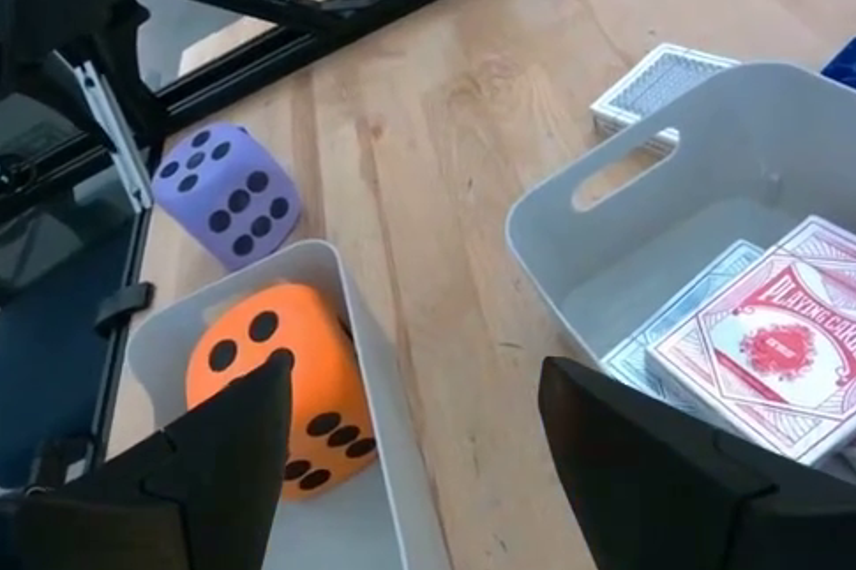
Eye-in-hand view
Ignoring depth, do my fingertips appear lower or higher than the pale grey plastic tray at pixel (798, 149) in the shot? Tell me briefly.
The fingertips are lower in the shot.

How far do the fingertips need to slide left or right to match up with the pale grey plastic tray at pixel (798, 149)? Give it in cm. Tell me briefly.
Around 18.2 centimetres right.

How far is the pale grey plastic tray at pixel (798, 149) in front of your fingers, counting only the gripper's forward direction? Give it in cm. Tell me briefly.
15.8 centimetres from the fingertips.

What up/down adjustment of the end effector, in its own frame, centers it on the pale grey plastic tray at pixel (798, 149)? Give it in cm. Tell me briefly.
2.4 centimetres up relative to the gripper axis.

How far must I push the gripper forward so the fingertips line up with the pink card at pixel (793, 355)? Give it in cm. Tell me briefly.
The pink card at pixel (793, 355) is 9.1 centimetres ahead.

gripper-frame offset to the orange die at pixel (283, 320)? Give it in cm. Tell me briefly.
You'd move 4.7 centimetres left, 5.6 centimetres down and 15.1 centimetres forward.

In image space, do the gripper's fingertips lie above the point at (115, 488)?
Yes.

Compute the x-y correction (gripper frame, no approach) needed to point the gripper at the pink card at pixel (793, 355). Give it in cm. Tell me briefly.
Shift 15.0 centimetres right and 4.3 centimetres down.

